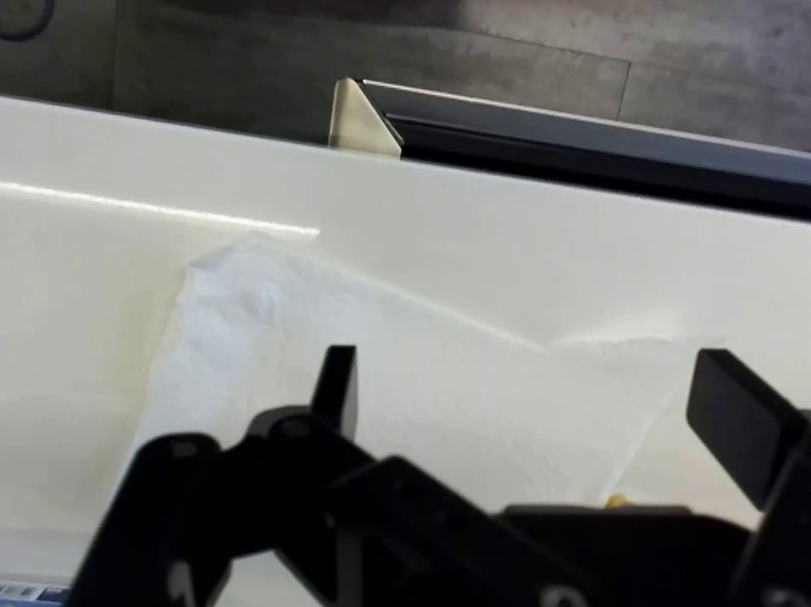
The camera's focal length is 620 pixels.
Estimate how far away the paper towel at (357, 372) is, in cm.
36.8
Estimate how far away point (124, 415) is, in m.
0.360
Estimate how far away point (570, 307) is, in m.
0.363
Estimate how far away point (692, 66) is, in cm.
136.0
